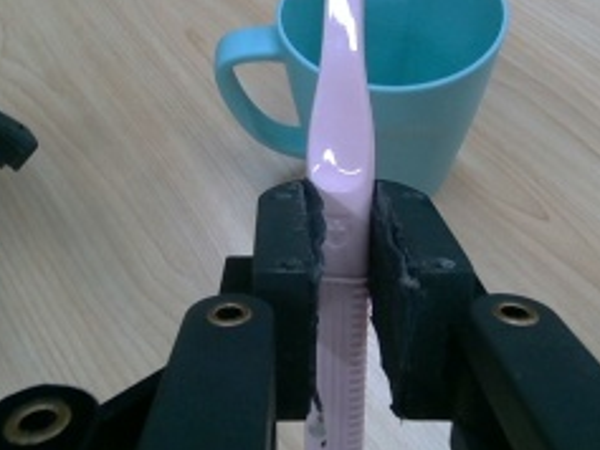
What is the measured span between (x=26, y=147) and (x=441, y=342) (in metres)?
0.244

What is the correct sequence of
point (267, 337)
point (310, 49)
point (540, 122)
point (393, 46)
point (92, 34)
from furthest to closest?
point (92, 34) > point (540, 122) > point (393, 46) > point (310, 49) > point (267, 337)

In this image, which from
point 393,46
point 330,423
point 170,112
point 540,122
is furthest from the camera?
point 170,112

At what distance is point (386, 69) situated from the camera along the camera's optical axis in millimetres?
278

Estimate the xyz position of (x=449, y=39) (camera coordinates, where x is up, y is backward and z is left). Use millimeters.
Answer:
(86, -250, -69)

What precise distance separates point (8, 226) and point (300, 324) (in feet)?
0.888

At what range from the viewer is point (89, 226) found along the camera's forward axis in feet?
0.952

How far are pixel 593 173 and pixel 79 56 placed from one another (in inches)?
12.41

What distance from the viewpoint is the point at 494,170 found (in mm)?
285

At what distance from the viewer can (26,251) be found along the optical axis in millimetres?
286

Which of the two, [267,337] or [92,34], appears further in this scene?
[92,34]

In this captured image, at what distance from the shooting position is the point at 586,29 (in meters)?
0.328

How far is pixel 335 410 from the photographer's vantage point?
0.321ft

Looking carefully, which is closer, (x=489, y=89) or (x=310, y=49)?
(x=310, y=49)

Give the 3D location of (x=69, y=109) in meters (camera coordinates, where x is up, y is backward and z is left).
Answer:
(0.071, -0.332, 0.141)

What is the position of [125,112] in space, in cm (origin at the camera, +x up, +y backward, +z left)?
(6.8, -32.7, 10.5)

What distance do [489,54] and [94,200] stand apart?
0.699 ft

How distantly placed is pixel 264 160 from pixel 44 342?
0.142m

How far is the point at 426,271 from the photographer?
7.2 centimetres

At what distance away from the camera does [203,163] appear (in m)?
0.304

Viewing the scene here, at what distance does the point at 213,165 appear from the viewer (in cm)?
30.2

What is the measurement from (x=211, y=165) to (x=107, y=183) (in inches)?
2.30

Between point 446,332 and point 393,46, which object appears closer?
point 446,332
